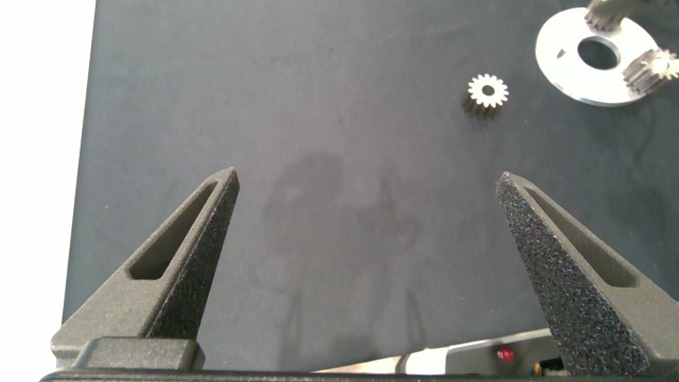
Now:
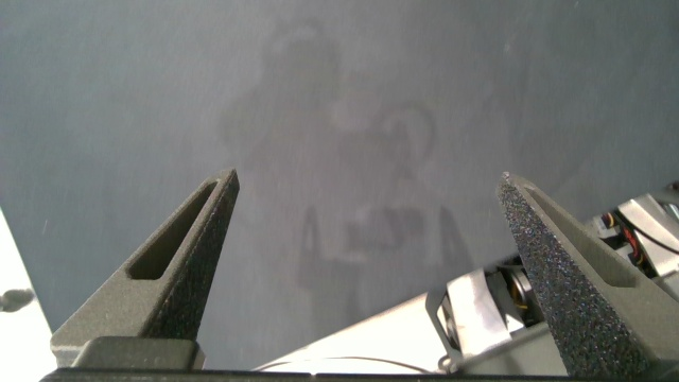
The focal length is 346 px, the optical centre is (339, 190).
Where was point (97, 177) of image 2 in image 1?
[163, 184]
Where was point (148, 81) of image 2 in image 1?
[231, 129]
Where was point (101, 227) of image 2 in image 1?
[149, 223]
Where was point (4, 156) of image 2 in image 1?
[101, 149]
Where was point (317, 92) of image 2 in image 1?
[353, 173]
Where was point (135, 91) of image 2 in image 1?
[219, 133]
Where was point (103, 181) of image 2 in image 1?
[167, 189]
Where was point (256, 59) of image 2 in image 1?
[315, 138]
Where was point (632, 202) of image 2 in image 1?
hidden
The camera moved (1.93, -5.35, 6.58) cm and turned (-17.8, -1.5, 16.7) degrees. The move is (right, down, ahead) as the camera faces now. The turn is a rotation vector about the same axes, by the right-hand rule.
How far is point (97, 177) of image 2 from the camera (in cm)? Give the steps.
Match in image 1: (163, 184)
Lens distortion: small
Without the rotation = (163, 184) rotated by (17.8, 1.5, -16.7) degrees = (159, 127)
Parallax in x = 159 - 97 = 62 px
Pixels from centre = 159 - 339 = -180 px
Depth = (focal length · move right - pixels from centre · move ahead) / parallax = (346 · 1.93 - (-180) · 6.58) / 62 = (667.78 - (-1184.4)) / 62 = 1852.18 / 62 = 29.9 cm
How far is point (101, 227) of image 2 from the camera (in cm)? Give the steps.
Match in image 1: (149, 223)
Lens distortion: small
Without the rotation = (149, 223) rotated by (17.8, 1.5, -16.7) degrees = (163, 168)
Parallax in x = 163 - 101 = 62 px
Pixels from centre = 163 - 339 = -176 px
Depth = (focal length · move right - pixels from centre · move ahead) / parallax = (346 · 1.93 - (-176) · 6.58) / 62 = (667.78 - (-1158.08)) / 62 = 1825.86 / 62 = 29.4 cm
